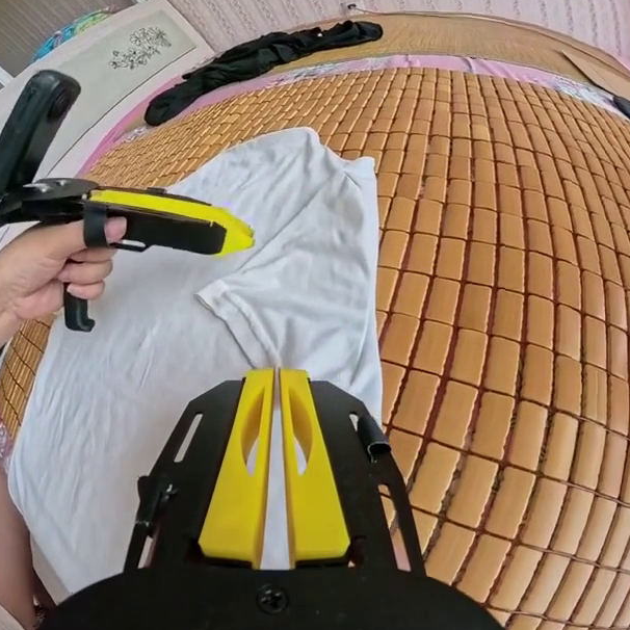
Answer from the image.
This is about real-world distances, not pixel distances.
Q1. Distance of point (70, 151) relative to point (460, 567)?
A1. 1.41m

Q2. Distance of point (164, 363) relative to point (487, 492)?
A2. 0.25m

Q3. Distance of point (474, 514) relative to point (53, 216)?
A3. 0.31m

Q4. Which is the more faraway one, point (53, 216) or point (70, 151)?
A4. Point (70, 151)

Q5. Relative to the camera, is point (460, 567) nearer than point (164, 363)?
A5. Yes

